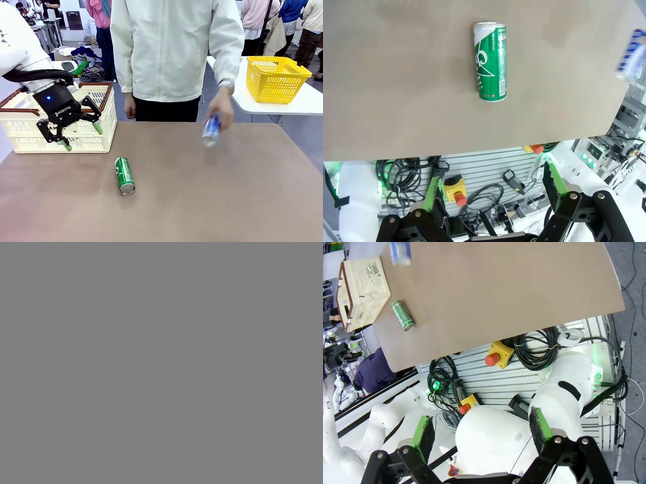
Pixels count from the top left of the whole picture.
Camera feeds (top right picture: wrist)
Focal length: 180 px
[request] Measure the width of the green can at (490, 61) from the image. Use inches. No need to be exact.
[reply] About 2 inches.
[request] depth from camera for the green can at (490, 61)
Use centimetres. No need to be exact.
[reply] About 28 centimetres.
